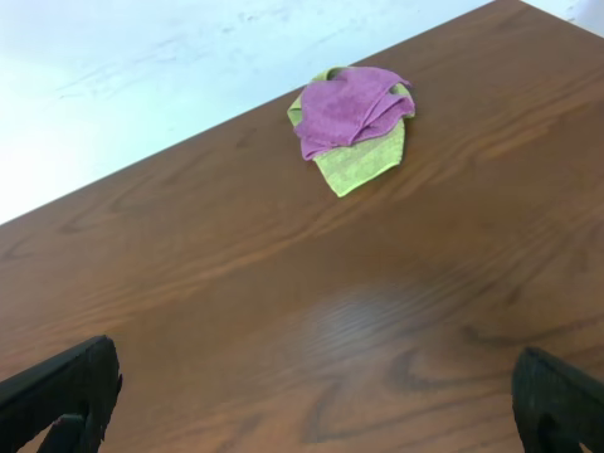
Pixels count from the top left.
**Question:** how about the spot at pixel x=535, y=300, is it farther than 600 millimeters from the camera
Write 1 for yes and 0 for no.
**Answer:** 0

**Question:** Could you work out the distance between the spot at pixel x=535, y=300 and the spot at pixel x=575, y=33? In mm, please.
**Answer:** 469

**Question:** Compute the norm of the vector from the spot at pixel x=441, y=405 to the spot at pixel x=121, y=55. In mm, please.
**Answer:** 675

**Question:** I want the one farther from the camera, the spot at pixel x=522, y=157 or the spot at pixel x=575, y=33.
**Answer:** spot at pixel x=575, y=33

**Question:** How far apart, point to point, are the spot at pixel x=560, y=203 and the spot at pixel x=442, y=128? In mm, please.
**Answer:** 190

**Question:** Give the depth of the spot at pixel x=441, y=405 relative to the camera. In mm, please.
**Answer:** 346

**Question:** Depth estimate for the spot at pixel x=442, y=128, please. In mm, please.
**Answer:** 560

